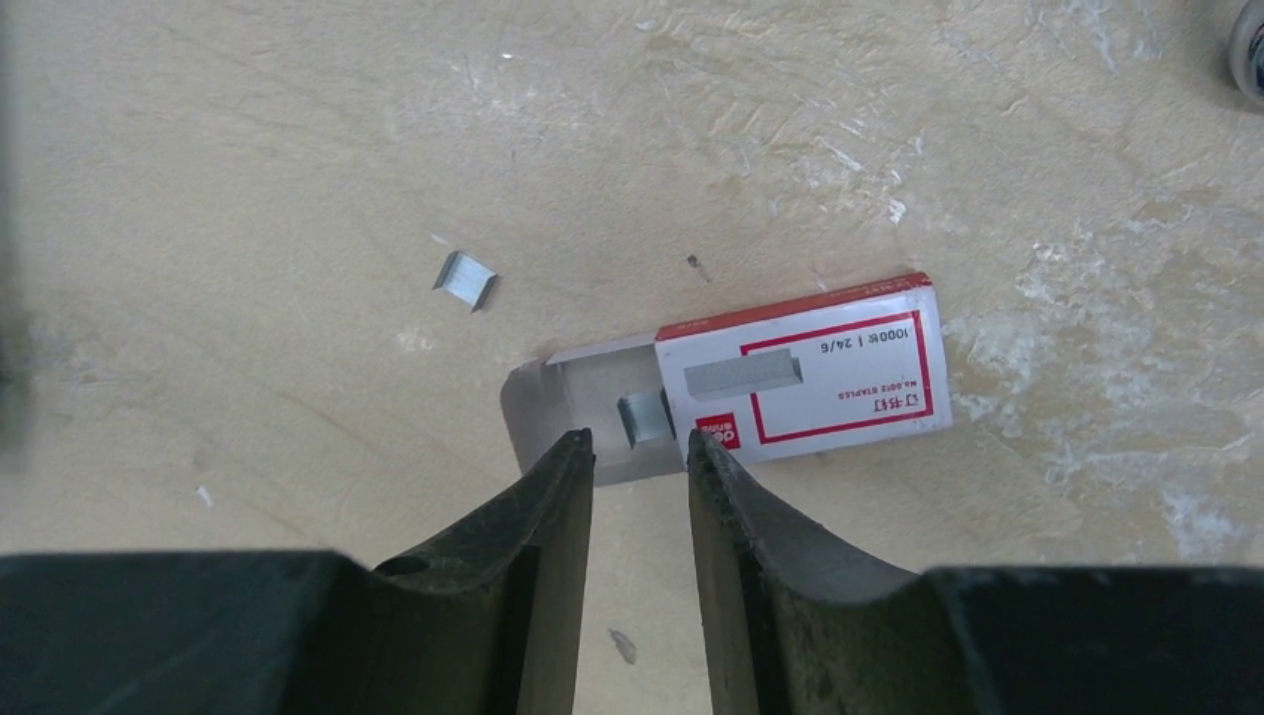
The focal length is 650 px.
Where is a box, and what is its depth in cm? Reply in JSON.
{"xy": [805, 376], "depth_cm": 15.9}
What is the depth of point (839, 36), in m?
0.149
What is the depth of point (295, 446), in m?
0.202
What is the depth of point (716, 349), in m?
0.160
